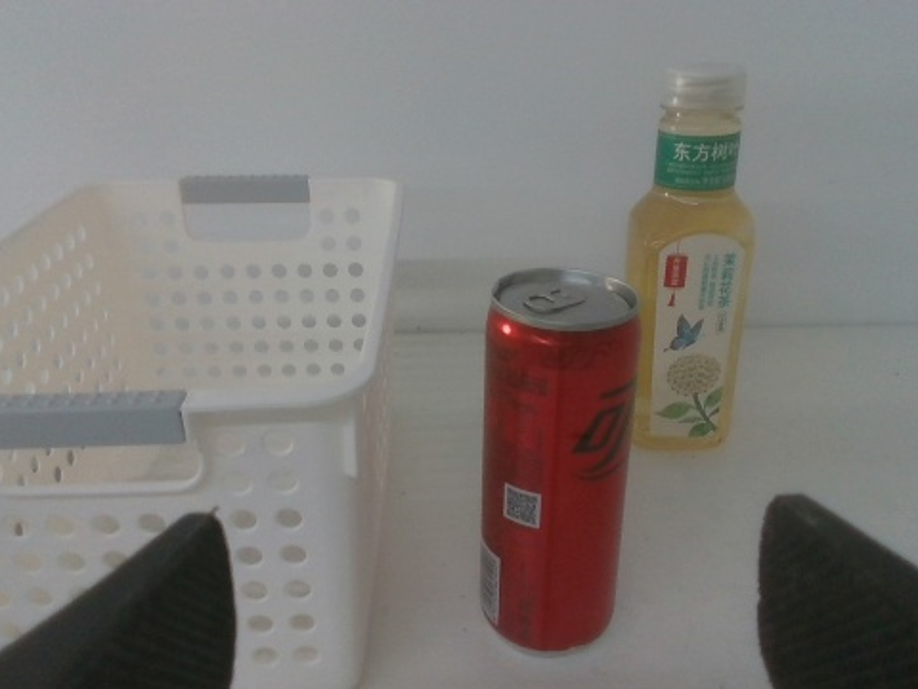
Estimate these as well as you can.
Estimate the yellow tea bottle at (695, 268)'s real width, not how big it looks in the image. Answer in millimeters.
60
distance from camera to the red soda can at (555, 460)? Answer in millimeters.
305
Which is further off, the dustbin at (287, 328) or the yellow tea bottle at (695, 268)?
dustbin
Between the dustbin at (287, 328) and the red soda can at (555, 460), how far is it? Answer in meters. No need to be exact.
0.27
